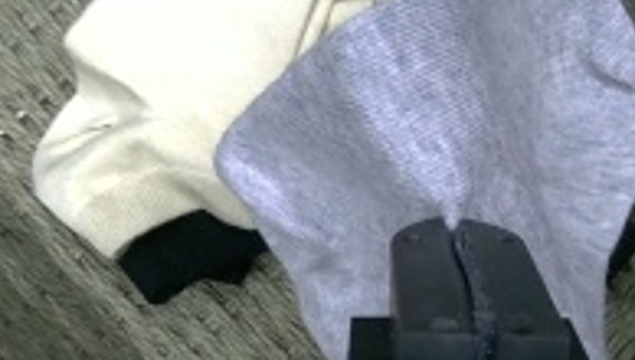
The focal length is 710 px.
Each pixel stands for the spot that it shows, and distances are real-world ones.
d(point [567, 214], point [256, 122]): 6.9 cm
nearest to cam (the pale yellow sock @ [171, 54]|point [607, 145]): Point [607, 145]
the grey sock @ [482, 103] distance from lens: 13.8 cm
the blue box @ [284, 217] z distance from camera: No blue box in this image
